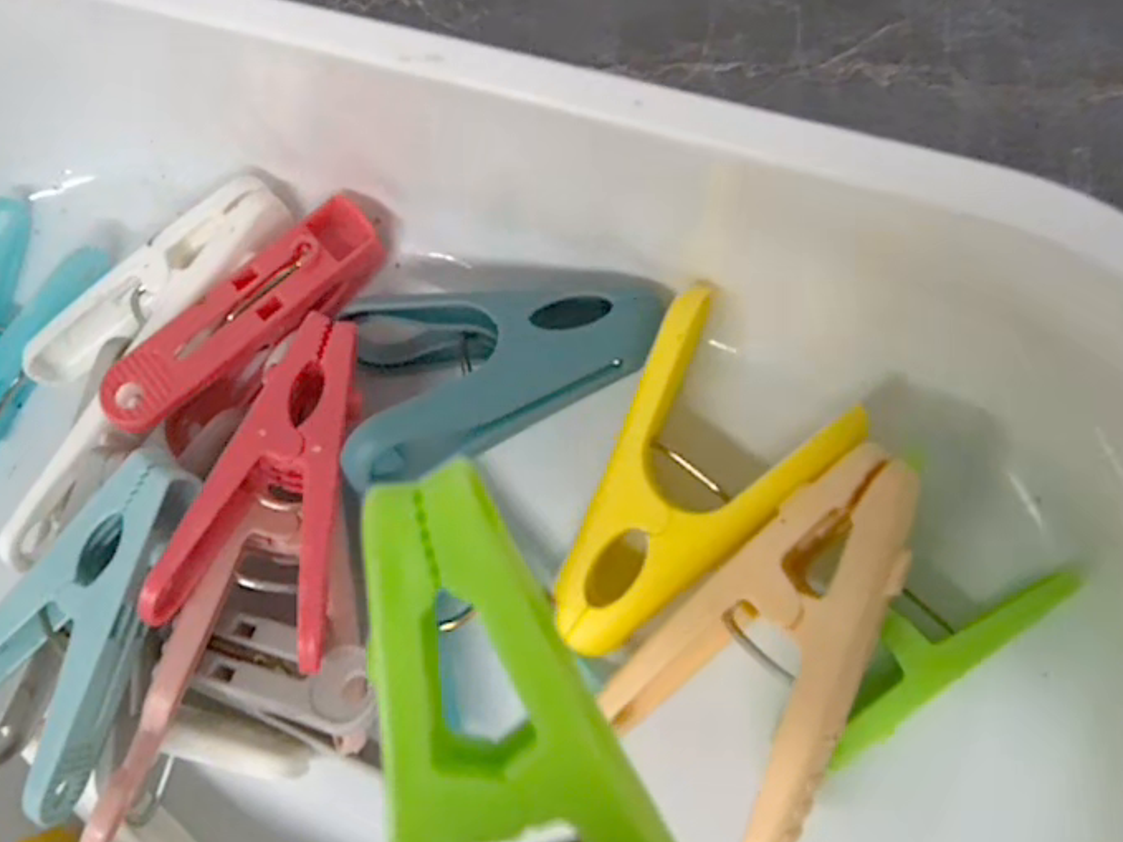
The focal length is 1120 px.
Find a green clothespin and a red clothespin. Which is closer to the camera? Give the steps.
Green clothespin: pixel (472, 791), depth ≈ 8.5 cm
Red clothespin: pixel (318, 267), depth ≈ 20.3 cm
Compare the depths: 8.5 < 20.3
Answer: green clothespin
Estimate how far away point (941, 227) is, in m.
0.128
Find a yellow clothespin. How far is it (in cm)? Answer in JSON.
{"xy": [637, 556], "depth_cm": 18.4}
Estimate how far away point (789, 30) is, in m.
0.204
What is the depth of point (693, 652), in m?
0.174
